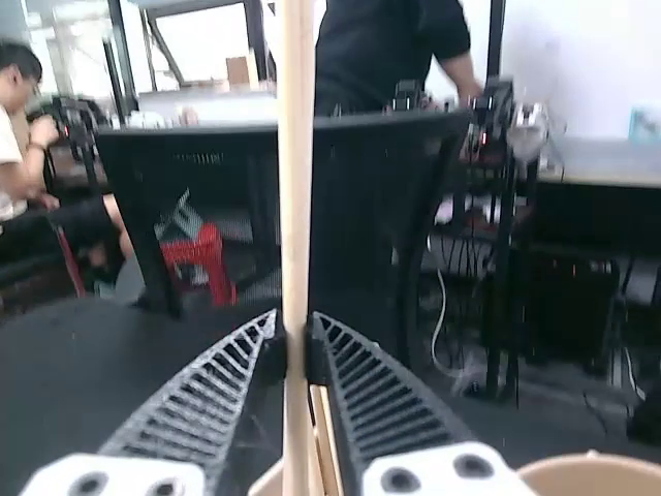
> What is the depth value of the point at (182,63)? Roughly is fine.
250 cm.
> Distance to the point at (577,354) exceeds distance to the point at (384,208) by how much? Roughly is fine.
About 94 cm further away.
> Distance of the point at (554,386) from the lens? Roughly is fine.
About 141 cm.
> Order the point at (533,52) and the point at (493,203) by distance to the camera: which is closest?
It's the point at (493,203).
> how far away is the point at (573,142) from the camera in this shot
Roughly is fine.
Roughly 159 cm from the viewpoint.
